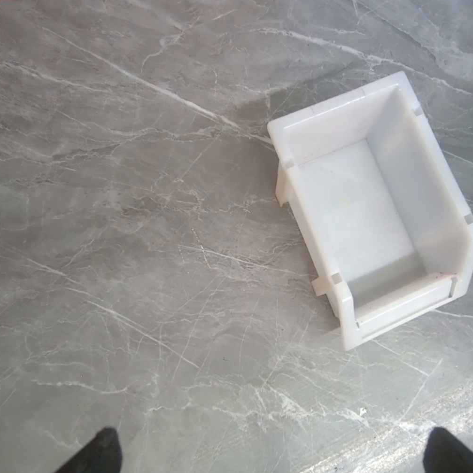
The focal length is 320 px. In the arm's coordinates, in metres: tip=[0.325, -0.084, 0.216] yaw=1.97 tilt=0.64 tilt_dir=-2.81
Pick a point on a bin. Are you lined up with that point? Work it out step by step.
Bin: at (329, 112)
Going straight down, the gripper lands at: (269, 363)
Gap right in the picture ≈ 0.046 m
Gap up in the picture ≈ 0.190 m
Picture right, in the arm's axes = (cos(yaw), sin(yaw)) = (cos(1.97), sin(1.97)) = (-0.389, 0.921)
Picture up, in the arm's axes = (-sin(yaw), cos(yaw)) = (-0.921, -0.389)
Move = gap right * picture right + gap up * picture up = 0.046 * (-0.389, 0.921) + 0.190 * (-0.921, -0.389) = (-0.193, -0.032) m
New position = tip + move = (0.325, -0.084) + (-0.193, -0.032) = (0.132, -0.116) m
Distance to move = sqrt((-0.193)^2 + (-0.032)^2) = 0.196 m
Lined up (within 0.02 m)? 0.196 >= 0.02, so no
